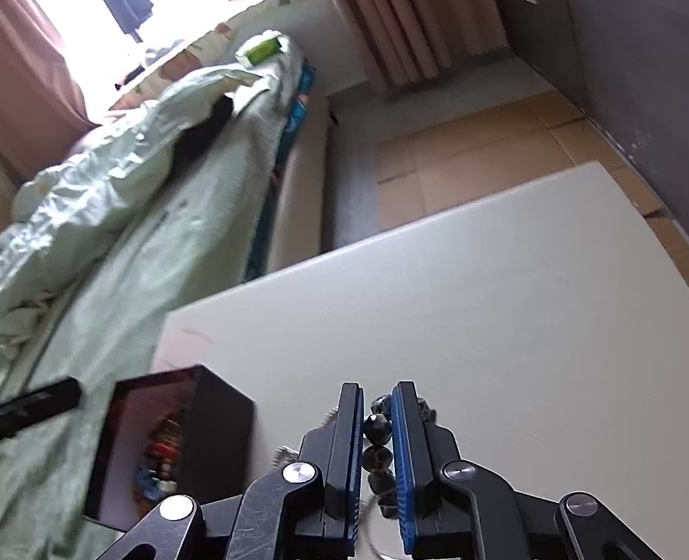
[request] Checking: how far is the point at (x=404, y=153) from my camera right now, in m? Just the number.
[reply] 1.218
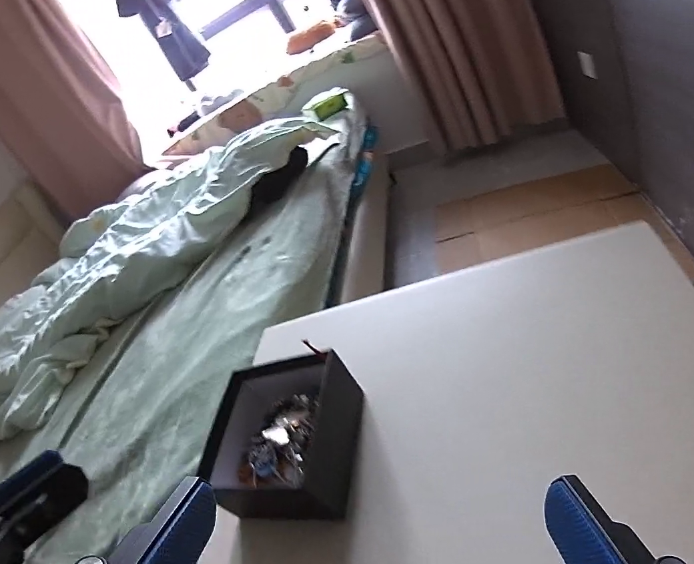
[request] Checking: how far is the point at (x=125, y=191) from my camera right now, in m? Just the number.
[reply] 1.727
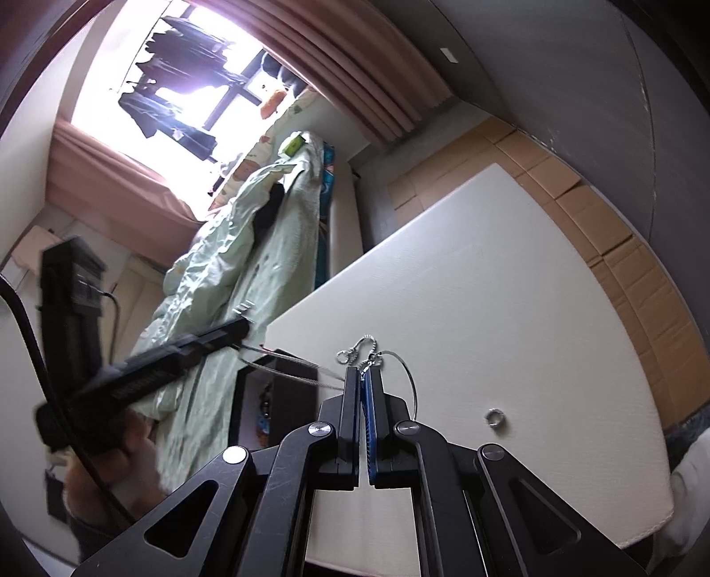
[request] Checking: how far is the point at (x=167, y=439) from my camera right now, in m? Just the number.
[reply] 0.736
